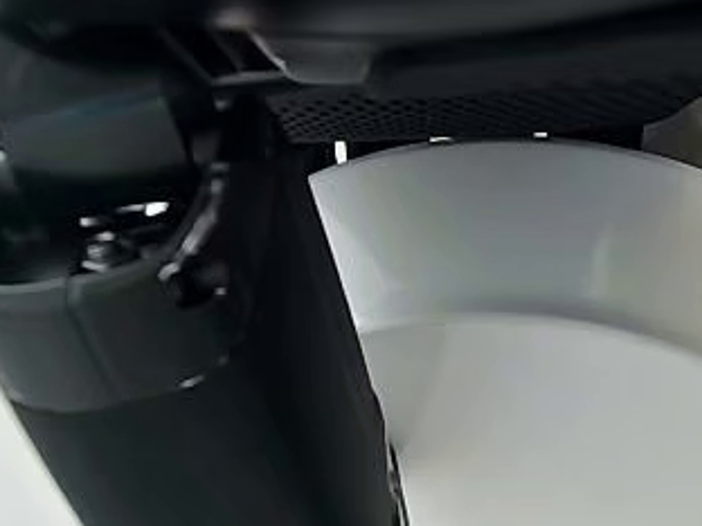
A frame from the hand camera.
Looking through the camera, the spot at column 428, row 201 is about 4.9 in away.
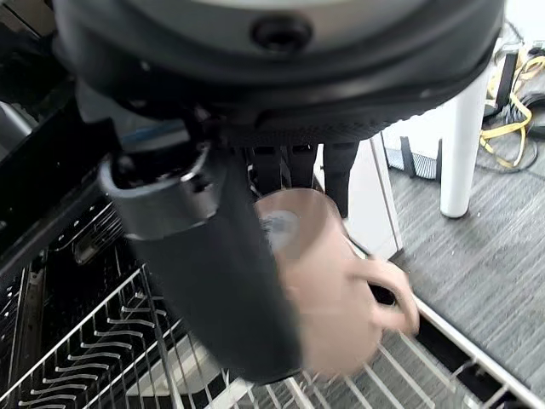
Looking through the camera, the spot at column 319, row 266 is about 4.1 in away.
